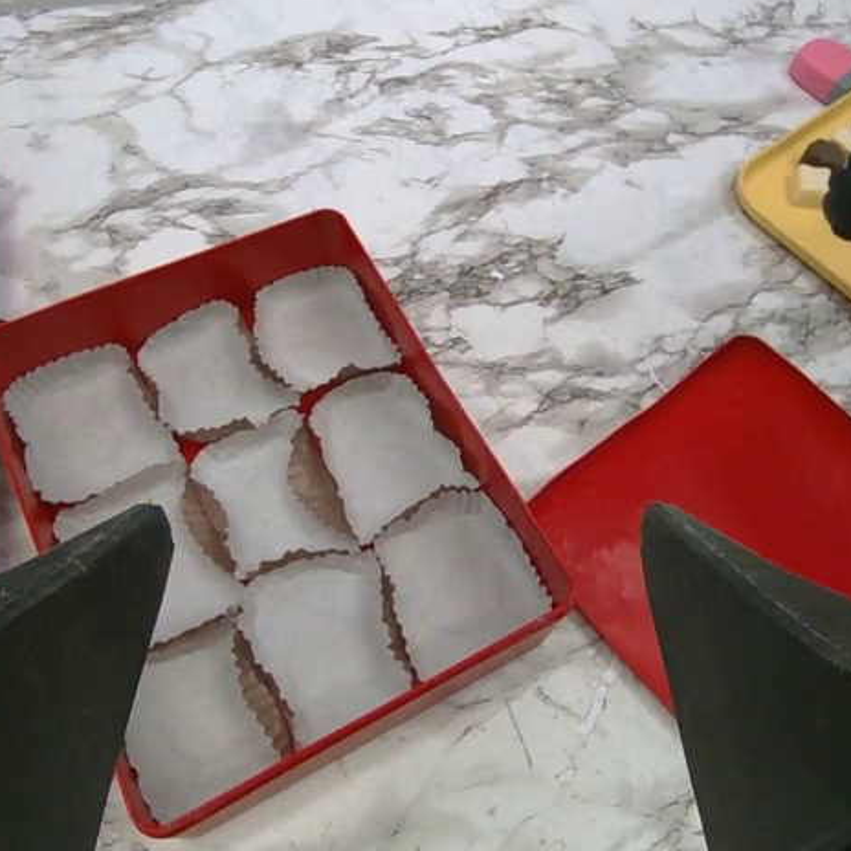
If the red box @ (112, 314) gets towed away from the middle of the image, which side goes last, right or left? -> right
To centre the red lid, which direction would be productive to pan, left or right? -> right
